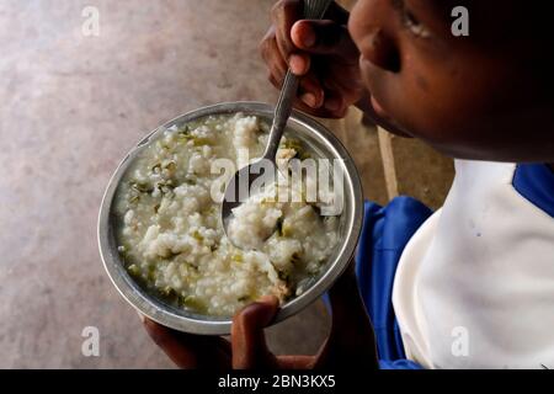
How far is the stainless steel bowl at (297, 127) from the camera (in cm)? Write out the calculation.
Edge pixels: (98, 218), (362, 218)
Actual size: about 15.8 cm
Apparent size = 362 - 98 = 264 px
Focal length: about 810 px
Depth = focal length * actual size / apparent size = 810 * 15.8 / 264 = 48.5 cm
